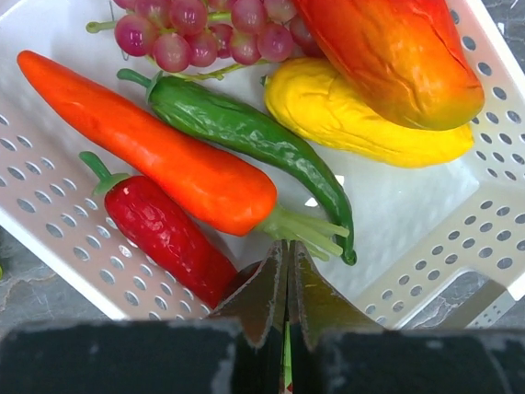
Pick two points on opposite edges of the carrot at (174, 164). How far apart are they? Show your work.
Physical size ~ 18.0 cm
Edges: (32, 86), (338, 254)
Apparent size = sqrt((338 - 32)**2 + (254 - 86)**2) = 349 px
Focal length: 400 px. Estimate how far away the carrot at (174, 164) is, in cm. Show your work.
Depth = focal length * physical size / apparent size = 400 * 18.0 / 349 = 20.6 cm
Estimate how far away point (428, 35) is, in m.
0.163
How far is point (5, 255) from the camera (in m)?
0.232
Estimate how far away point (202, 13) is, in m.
0.192
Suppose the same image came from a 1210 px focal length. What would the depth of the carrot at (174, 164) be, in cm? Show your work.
Depth = focal length * physical size / apparent size = 1210 * 18.0 / 349 = 62.4 cm
